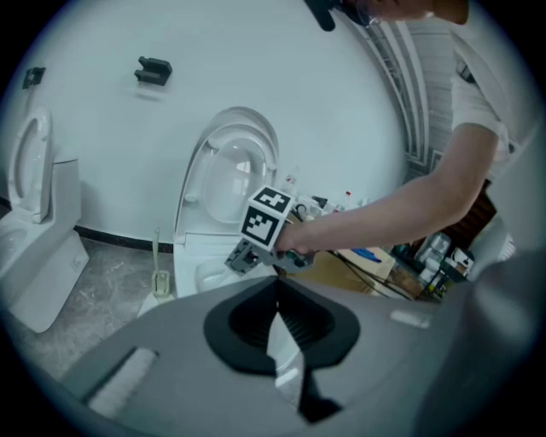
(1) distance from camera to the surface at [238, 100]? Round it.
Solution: ~22in.
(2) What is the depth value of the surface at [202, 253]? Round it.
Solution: ~17in.
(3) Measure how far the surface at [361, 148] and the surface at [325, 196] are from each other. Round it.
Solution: ~29in.
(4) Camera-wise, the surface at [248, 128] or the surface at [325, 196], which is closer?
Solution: The surface at [248, 128].
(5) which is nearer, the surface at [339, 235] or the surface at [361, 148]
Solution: The surface at [339, 235].
